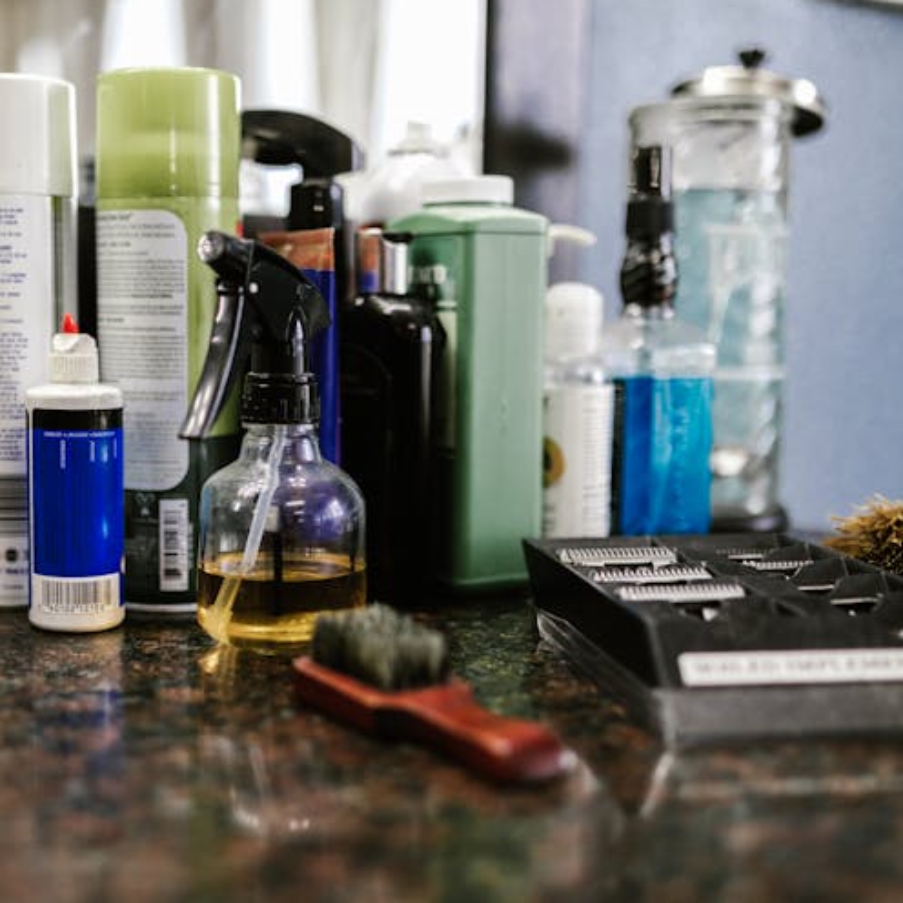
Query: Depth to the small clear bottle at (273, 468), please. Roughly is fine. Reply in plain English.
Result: Roughly 856 millimeters from the viewpoint.
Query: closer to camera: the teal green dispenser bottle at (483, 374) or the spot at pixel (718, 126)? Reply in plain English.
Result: That's the teal green dispenser bottle at (483, 374).
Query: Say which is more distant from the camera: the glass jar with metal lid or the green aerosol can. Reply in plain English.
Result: The glass jar with metal lid lies farther out.
